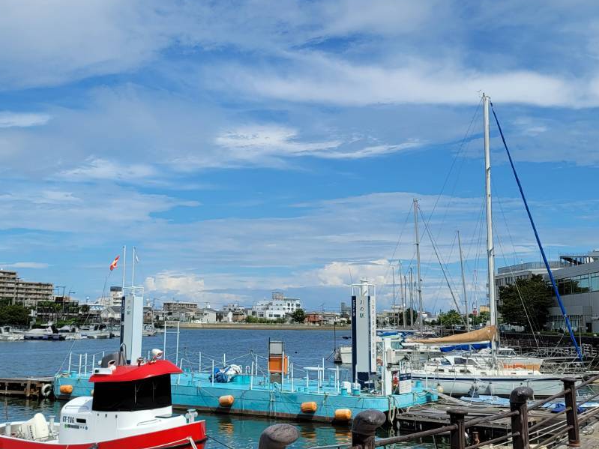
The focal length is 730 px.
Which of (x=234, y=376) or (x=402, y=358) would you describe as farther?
(x=402, y=358)

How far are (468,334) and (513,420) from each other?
36.8 metres

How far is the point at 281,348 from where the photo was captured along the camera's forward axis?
3909cm

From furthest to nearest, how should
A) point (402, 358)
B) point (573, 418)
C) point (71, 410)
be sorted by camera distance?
point (402, 358), point (71, 410), point (573, 418)

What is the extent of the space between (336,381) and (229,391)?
17.6ft

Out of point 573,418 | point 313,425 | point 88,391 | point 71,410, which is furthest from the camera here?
point 88,391

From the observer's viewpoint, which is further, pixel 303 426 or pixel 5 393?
pixel 5 393

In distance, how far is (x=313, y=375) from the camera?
66195 millimetres

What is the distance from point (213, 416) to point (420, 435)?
2893 centimetres

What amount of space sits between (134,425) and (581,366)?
117ft

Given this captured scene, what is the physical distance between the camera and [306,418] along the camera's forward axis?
1328 inches

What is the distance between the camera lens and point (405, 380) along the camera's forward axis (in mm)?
38198

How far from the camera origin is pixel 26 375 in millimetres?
63412

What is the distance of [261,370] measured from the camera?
5377 centimetres

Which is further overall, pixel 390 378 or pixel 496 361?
pixel 496 361

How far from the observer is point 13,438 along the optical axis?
22.2 meters

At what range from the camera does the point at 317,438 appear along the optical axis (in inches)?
1209

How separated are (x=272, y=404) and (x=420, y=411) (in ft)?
24.7

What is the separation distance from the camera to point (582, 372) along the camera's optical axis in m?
46.7

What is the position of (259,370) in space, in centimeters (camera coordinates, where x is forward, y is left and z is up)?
(5200, 285, -1028)

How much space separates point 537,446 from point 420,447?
58.2 feet

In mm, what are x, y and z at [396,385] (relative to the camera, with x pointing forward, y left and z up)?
(34786, -4499, -7501)

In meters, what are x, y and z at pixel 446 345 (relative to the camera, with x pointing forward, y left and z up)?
(55.72, -10.89, -9.04)
